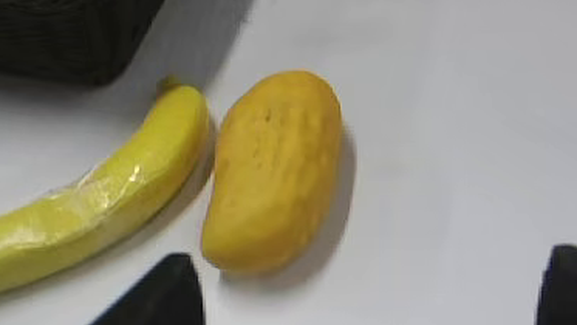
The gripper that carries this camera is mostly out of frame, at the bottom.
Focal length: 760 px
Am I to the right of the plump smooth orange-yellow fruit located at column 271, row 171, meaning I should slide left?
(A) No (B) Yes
B

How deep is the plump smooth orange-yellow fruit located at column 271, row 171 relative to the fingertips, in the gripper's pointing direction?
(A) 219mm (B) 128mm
A

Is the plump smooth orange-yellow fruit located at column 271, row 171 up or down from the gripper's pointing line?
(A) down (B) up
A

